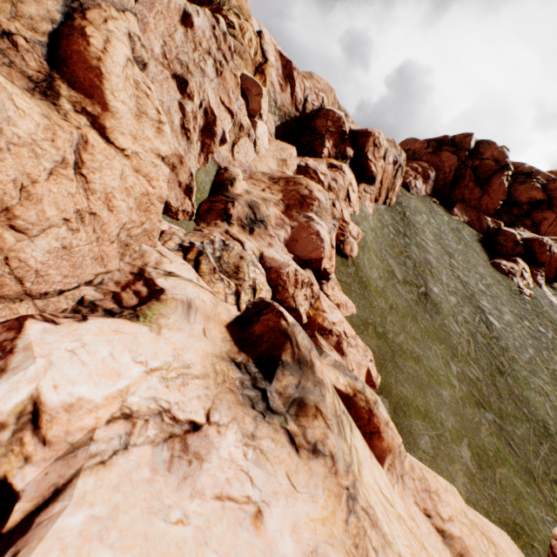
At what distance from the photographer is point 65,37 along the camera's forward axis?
6.39 meters

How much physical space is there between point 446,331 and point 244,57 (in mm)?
24464

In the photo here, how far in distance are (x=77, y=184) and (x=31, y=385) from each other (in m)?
4.61

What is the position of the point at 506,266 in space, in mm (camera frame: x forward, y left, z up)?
(35750, -29214, 1508)

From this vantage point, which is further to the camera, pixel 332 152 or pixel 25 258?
pixel 332 152

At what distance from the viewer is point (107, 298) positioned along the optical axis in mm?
6957

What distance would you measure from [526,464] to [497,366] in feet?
23.0

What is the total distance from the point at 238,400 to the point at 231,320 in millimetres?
3154

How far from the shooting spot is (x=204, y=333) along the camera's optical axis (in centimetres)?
823

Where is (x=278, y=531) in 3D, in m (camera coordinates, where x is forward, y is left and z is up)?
(4.67, -0.01, -4.24)

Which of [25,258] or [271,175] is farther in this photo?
[271,175]

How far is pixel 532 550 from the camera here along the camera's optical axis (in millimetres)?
13266

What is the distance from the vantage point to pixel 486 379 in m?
20.6

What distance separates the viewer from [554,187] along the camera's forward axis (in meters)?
45.9

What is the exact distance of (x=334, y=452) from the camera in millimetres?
7121

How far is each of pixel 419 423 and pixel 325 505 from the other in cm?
1138

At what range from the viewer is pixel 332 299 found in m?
16.0

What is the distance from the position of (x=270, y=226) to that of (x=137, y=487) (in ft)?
36.6

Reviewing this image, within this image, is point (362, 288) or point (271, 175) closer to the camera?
point (271, 175)

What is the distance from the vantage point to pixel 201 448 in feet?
17.8

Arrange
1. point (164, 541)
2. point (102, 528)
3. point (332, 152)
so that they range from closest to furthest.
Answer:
point (102, 528) < point (164, 541) < point (332, 152)

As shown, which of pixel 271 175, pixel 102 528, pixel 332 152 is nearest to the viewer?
pixel 102 528

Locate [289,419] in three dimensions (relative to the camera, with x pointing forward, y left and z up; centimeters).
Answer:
(738, -29, -375)
